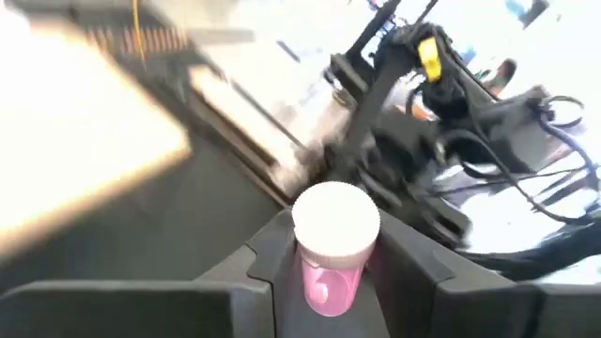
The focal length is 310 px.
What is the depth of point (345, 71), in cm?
104.8
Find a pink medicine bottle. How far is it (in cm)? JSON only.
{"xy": [331, 281], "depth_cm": 9.4}
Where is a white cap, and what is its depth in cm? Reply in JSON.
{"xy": [335, 221], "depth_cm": 9.2}
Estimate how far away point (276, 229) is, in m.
0.086
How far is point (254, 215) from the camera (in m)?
0.542
